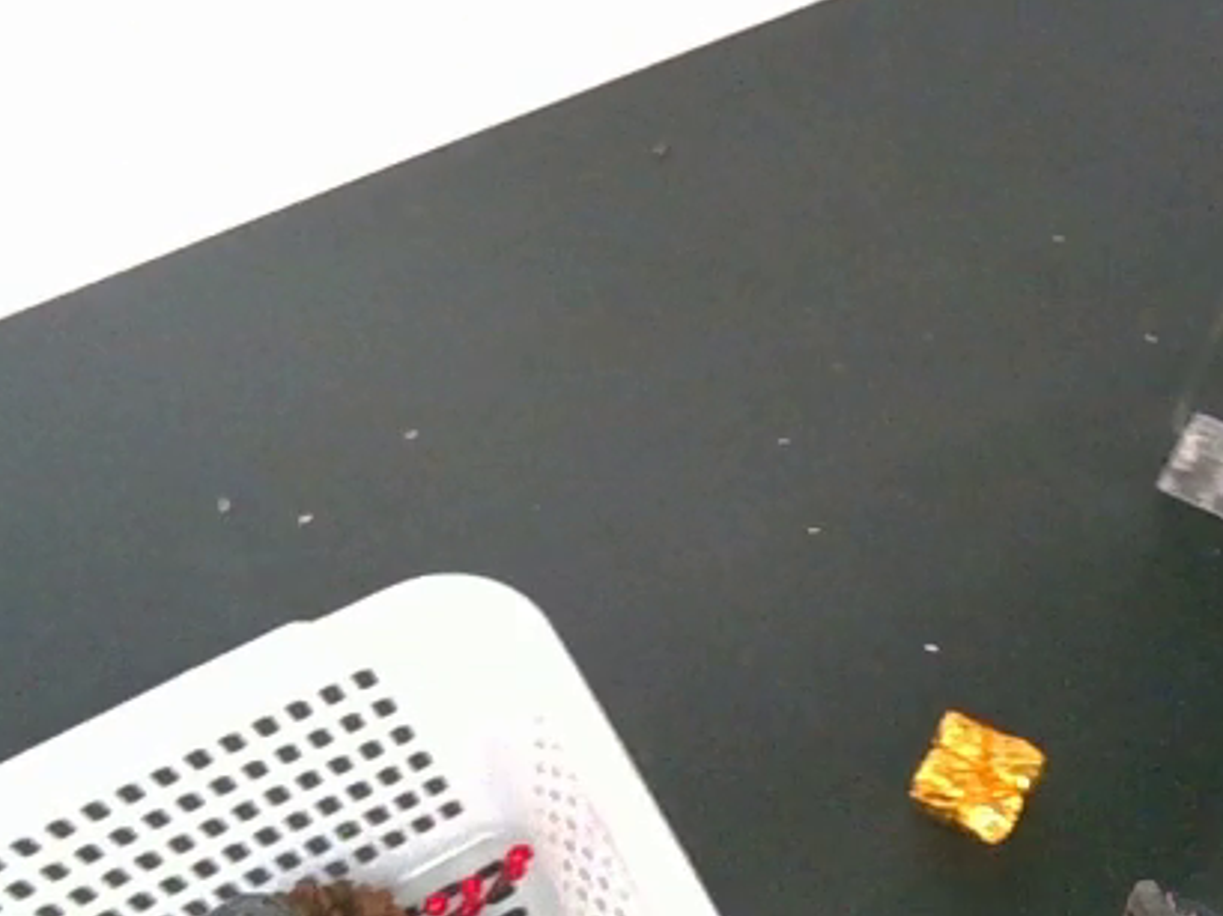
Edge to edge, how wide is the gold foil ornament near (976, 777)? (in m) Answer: 0.033
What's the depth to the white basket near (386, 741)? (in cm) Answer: 36.2
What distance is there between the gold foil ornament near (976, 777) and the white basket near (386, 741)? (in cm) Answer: 18.5
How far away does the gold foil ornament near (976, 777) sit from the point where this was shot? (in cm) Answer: 36.8
